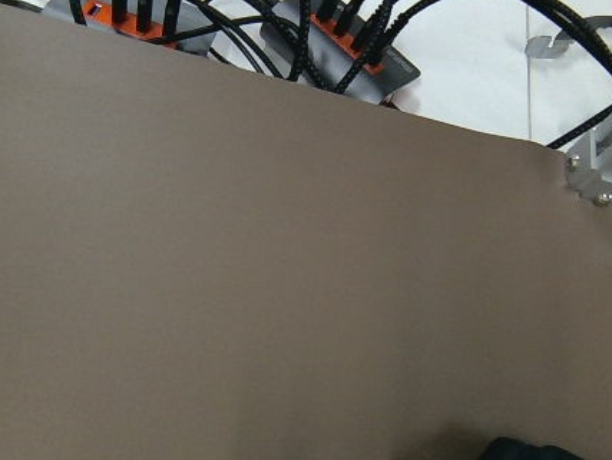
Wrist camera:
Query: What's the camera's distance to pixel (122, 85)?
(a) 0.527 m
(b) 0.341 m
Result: b
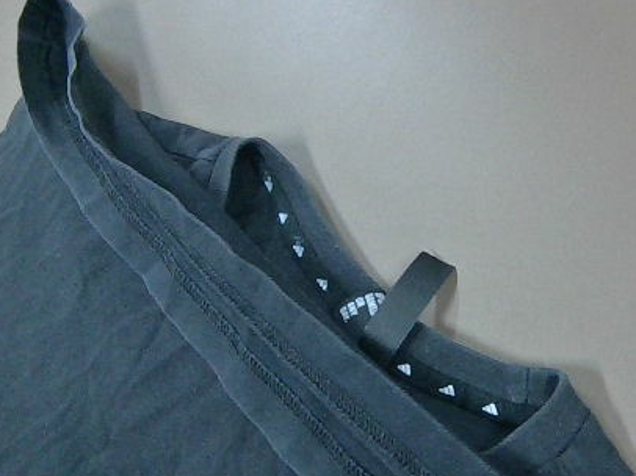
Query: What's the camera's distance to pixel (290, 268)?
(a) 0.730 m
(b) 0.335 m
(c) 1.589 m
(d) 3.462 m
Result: b
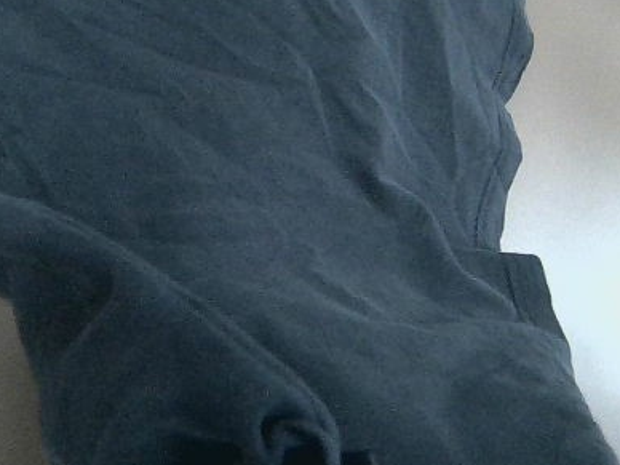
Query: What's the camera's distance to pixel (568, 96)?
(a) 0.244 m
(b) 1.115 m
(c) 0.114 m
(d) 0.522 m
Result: d
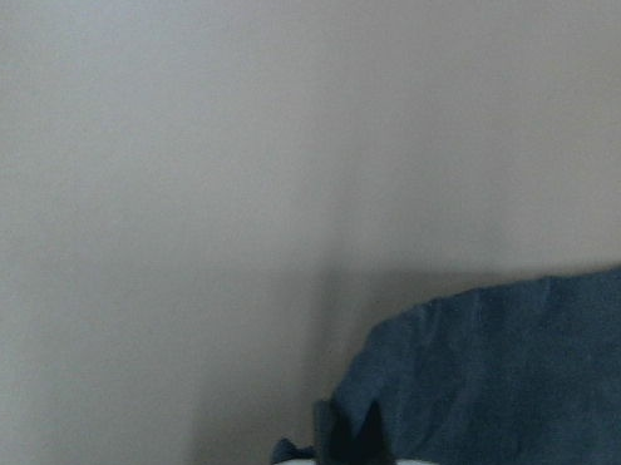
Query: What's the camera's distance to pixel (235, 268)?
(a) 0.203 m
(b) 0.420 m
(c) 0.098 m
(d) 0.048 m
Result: a
